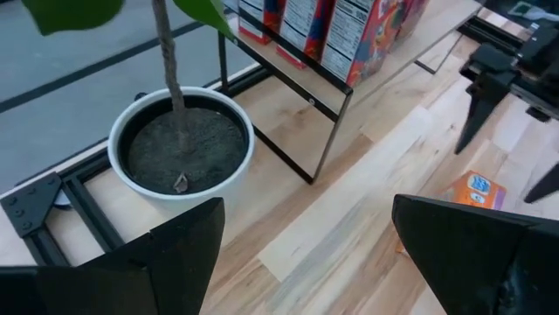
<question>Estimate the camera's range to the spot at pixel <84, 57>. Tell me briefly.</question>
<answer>The spot at pixel <84, 57> has a depth from the camera of 64.9 inches.</answer>
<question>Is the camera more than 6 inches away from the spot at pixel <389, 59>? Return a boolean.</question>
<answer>true</answer>
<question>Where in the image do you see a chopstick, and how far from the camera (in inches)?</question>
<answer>The camera can't see the chopstick from here.</answer>
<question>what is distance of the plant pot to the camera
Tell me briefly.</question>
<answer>In this image, the depth of the plant pot is roughly 10.7 inches.</answer>
